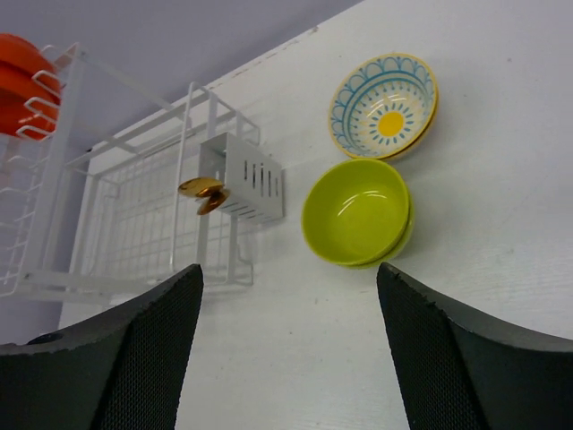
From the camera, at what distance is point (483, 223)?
0.353 metres

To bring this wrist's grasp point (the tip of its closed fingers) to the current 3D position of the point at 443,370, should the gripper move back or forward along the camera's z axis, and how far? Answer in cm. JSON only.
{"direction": "back", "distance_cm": 6.5}

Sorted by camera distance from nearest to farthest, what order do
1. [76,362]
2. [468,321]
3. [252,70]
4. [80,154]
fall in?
[76,362], [468,321], [252,70], [80,154]

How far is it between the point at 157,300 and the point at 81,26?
0.669m

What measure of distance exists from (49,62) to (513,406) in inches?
21.41

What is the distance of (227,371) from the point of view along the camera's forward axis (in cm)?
47.4

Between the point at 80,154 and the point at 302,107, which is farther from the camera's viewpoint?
the point at 80,154

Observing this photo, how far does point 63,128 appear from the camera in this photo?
39.7 cm

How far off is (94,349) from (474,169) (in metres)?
0.390

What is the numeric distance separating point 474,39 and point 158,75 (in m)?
0.563

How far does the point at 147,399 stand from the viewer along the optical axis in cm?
9.1

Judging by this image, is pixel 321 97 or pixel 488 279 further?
pixel 321 97

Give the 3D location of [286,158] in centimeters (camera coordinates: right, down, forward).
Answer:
(-1.0, -9.2, 52.2)

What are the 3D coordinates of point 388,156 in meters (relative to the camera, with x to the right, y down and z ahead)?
(0.098, -0.067, 0.365)

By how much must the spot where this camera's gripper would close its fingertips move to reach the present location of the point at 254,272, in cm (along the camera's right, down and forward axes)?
(-5.3, 5.5, 34.5)

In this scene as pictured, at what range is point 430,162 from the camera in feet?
1.312

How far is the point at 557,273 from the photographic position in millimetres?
308

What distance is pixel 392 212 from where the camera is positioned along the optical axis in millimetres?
377

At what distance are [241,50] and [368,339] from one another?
21.27 inches

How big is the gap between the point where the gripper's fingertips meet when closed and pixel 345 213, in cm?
26.6

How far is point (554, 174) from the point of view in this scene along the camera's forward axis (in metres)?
0.331

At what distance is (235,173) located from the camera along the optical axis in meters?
0.414

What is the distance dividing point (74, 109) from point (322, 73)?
337mm

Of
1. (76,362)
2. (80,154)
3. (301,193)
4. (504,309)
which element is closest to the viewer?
(76,362)

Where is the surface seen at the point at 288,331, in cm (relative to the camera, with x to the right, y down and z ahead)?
(-0.6, 13.9, 43.9)

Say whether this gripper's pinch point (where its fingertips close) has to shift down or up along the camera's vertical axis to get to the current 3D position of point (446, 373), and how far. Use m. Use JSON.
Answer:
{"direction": "down", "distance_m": 0.018}

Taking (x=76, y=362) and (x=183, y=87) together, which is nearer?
(x=76, y=362)
